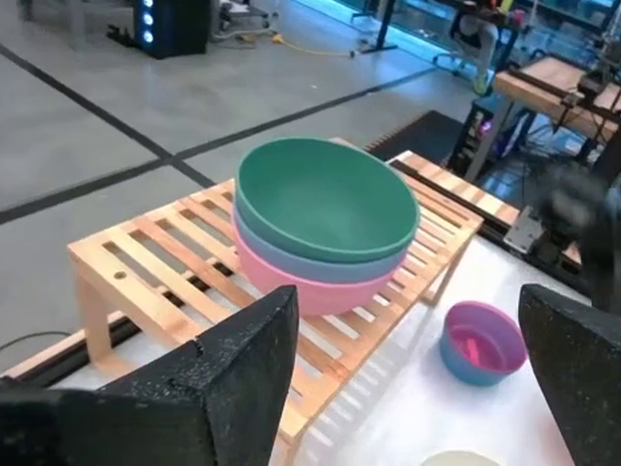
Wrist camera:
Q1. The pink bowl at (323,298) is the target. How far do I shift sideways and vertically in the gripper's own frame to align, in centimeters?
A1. 4.7 left and 10.5 down

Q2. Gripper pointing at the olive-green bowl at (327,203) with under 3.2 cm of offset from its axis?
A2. no

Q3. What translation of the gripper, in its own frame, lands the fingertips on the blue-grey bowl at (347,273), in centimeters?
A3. 2.8 left, 7.9 down and 18.6 forward

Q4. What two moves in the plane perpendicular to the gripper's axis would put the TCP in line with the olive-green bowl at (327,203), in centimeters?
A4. 5.1 left and 5.8 down

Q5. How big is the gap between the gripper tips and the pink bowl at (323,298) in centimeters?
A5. 22.6

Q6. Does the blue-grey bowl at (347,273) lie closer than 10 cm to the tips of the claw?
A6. no

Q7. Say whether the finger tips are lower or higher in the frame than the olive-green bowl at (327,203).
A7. lower

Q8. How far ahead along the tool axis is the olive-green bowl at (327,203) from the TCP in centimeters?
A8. 28.8

